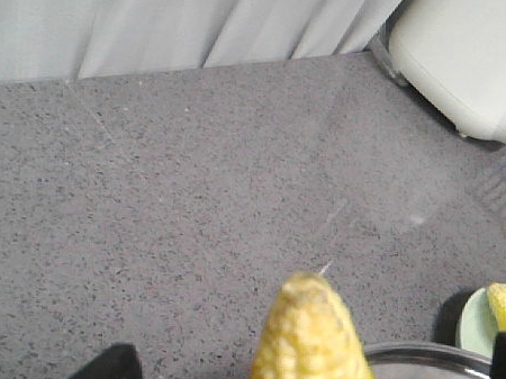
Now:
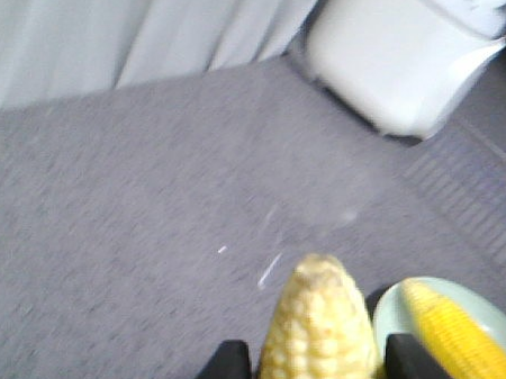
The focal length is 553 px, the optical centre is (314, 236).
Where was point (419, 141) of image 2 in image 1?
[503, 146]
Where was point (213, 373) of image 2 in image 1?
on the gripper
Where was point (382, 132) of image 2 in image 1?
[464, 133]
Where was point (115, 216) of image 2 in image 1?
[201, 189]
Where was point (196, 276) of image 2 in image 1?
[278, 257]
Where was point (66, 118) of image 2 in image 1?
[158, 90]
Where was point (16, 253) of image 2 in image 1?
[107, 214]
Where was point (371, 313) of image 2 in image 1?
[451, 316]
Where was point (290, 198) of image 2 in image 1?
[370, 190]
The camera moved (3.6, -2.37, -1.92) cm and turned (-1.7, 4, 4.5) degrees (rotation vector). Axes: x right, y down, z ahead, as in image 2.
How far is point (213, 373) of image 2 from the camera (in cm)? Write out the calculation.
In image 1: it moves with the camera, so can't triangulate
Depth by eye ~ 9.7 cm
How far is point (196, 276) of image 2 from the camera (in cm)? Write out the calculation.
In image 1: (278, 257)
Lens distortion: small
Corrected for the turn = (278, 257) rotated by (1.7, -4, -4.5) degrees = (240, 245)
Parallax in x = 240 - 196 = 44 px
Pixels from centre = 240 - 314 = -74 px
Depth = (focal length * move right - pixels from centre * move ahead) / parallax = (553 * 3.6 - (-74) * (-1.92)) / 44 = (1990.8 - 142.08) / 44 = 1848.72 / 44 = 42.0 cm
